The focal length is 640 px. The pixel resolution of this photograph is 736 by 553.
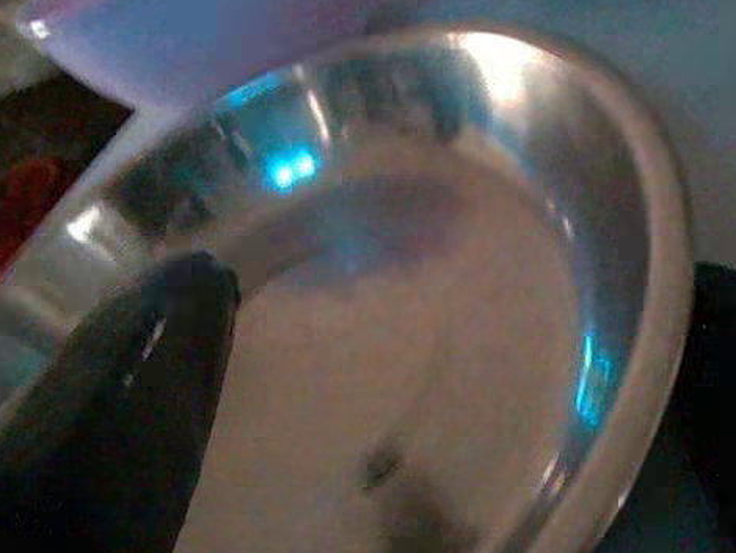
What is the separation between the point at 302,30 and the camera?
197mm

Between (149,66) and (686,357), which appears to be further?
(149,66)

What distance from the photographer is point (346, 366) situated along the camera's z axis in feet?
0.438

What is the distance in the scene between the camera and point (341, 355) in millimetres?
136

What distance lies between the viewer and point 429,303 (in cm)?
13.1

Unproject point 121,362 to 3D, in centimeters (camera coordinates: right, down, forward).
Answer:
(-2.6, 0.9, 6.9)

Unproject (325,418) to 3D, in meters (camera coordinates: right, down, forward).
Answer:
(-0.008, 0.028, 0.127)

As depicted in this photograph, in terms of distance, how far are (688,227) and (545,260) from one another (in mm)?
39

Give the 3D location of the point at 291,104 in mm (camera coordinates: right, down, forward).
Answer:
(-20, -46, 170)

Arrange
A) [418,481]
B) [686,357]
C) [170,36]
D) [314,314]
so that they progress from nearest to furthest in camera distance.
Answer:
[686,357]
[418,481]
[314,314]
[170,36]

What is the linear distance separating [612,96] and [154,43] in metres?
0.146

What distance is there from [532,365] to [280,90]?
104mm

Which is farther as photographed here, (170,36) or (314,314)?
(170,36)

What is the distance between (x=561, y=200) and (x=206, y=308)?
68 millimetres

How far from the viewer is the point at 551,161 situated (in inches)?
4.68

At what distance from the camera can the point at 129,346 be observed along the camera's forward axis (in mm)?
71

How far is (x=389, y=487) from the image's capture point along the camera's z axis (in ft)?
0.359

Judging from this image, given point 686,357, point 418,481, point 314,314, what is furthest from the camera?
point 314,314

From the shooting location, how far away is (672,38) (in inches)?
5.43

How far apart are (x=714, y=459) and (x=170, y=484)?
2.54 inches

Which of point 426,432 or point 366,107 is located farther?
point 366,107

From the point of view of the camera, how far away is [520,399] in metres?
0.106

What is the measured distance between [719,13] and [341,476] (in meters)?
0.127
